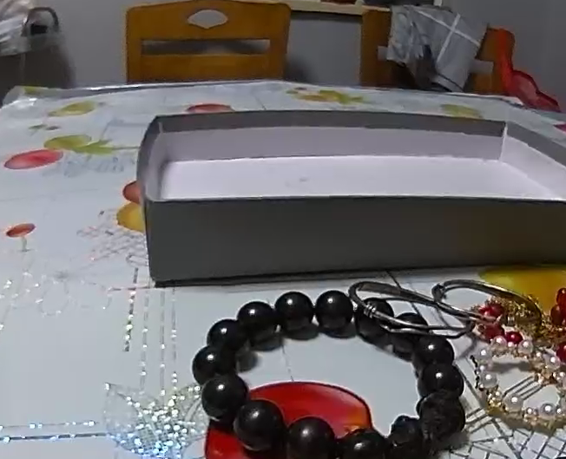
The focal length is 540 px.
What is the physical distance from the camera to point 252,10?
1282mm

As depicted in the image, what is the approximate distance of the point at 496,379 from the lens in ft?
0.558

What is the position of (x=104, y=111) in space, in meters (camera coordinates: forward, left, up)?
(0.582, 0.203, 0.140)

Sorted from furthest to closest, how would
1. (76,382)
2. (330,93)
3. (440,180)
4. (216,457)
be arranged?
1. (330,93)
2. (440,180)
3. (76,382)
4. (216,457)

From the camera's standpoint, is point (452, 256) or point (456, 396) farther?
point (452, 256)

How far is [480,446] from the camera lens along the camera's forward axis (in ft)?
0.462

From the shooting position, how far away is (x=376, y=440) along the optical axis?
0.422 ft

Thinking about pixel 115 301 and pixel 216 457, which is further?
pixel 115 301

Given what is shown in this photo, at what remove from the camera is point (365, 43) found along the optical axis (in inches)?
52.65

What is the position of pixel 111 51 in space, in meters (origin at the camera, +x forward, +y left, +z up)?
(1.382, 0.474, 0.506)

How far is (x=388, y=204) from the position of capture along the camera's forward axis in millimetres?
225

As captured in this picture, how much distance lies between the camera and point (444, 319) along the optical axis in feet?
0.678

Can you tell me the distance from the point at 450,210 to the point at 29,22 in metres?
1.246

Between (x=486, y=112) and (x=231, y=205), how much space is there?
23.69 inches

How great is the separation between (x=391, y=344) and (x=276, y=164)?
223mm

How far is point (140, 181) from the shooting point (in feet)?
0.815

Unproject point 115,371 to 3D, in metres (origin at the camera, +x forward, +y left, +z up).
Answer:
(0.169, 0.057, -0.046)

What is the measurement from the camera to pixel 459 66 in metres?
1.319

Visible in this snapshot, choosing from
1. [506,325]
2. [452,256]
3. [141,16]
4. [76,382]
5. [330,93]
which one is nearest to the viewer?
[76,382]

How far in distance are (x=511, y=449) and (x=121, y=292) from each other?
162 mm

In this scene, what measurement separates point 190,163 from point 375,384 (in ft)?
0.842

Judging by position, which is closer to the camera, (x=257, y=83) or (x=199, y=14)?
(x=257, y=83)

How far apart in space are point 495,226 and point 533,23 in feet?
5.078
